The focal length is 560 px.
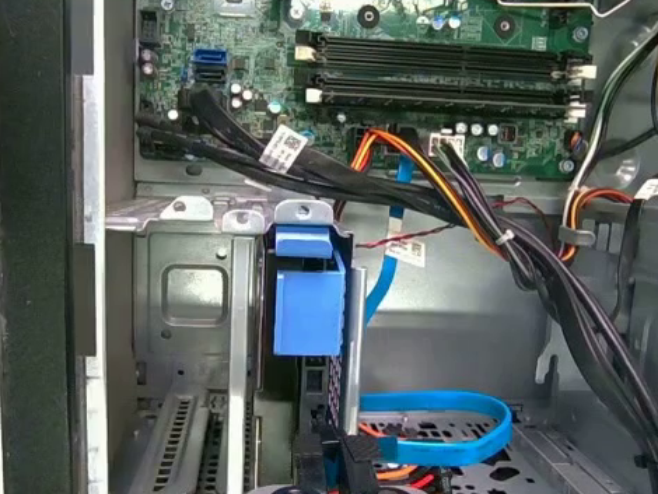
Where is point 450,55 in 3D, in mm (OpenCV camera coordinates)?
(64, -102, 299)

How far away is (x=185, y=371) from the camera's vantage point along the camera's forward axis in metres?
0.321

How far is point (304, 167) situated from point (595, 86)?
196 mm

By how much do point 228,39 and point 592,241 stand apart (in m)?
0.217

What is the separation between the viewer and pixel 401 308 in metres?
0.342

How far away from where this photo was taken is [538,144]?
319mm

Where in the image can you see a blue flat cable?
[451, 449]

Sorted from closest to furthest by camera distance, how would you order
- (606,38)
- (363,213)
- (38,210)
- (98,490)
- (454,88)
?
(38,210), (98,490), (363,213), (454,88), (606,38)

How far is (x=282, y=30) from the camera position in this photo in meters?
0.291

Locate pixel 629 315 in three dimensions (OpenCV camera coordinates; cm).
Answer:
(14.7, 3.4, 27.8)

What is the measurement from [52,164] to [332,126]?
18.4cm

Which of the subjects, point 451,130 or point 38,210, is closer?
point 38,210

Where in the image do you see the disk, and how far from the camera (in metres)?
(321, 388), 0.179 metres

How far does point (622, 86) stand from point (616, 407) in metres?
0.183

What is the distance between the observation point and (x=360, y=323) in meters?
0.184

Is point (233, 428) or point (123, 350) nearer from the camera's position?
point (233, 428)

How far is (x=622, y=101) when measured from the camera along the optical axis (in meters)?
0.330

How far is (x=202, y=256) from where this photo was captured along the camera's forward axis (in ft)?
1.030

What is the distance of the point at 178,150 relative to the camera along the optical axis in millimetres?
284
